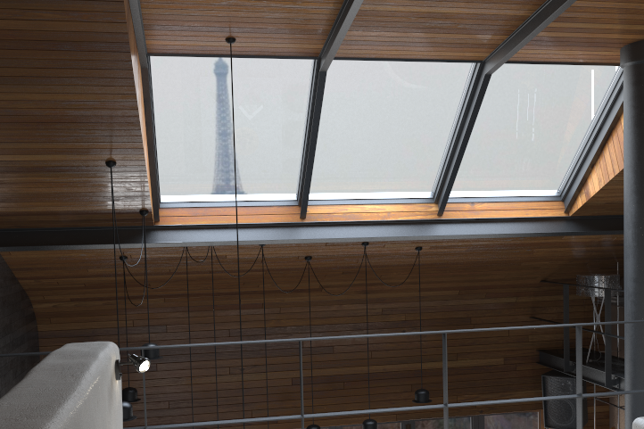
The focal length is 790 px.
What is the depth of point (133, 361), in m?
3.182
